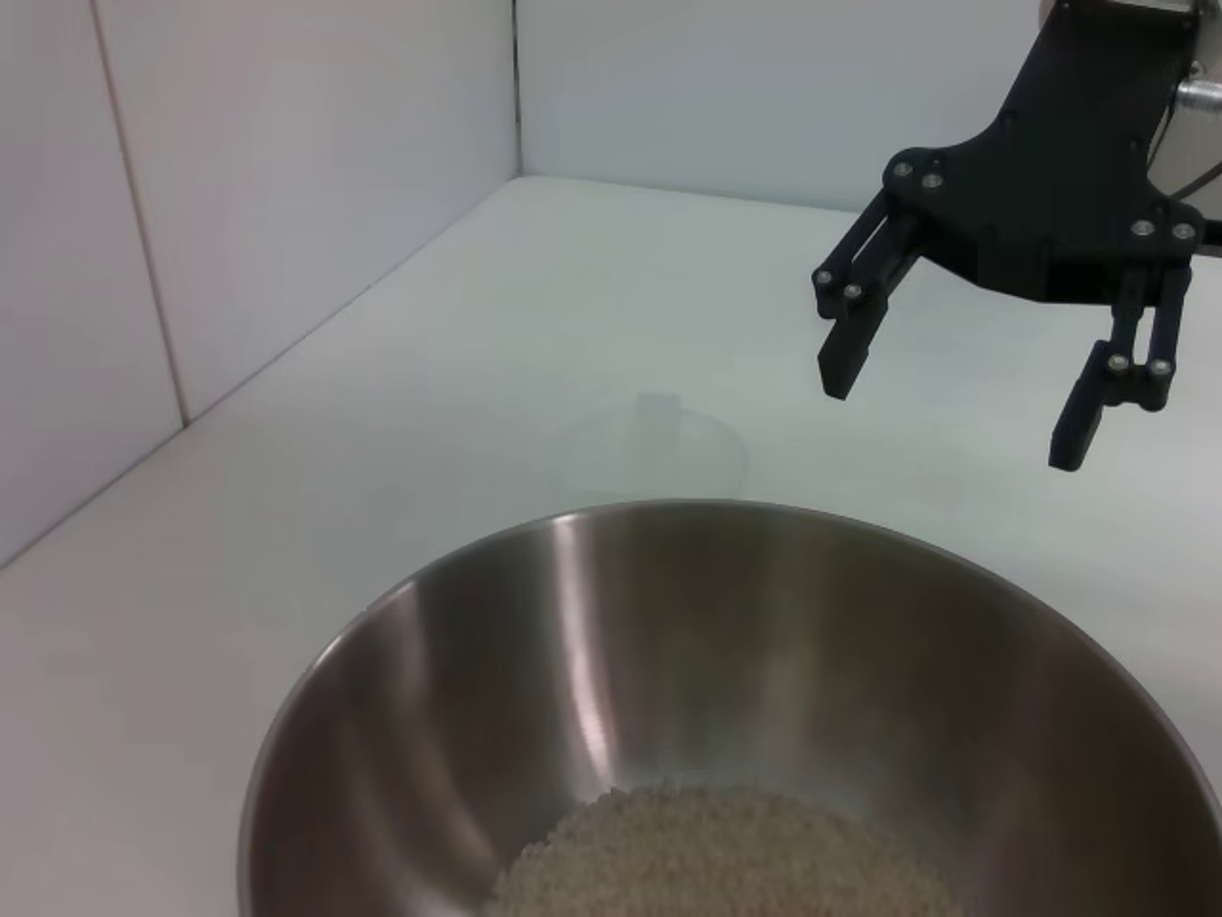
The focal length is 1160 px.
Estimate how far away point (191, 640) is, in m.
0.444
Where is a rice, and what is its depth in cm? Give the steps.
Position in the image: (726, 862)
Opposite edges: (524, 853), (904, 853)
Size in the image = 904 − 524 = 380 px
True size ≈ 11.5 cm
Depth = focal length × true size ÷ size in the image = 1160 × 11.5 ÷ 380 = 35.1 cm
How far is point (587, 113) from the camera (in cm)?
83.6
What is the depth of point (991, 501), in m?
0.517
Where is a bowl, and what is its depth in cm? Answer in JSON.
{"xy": [575, 652], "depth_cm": 36.8}
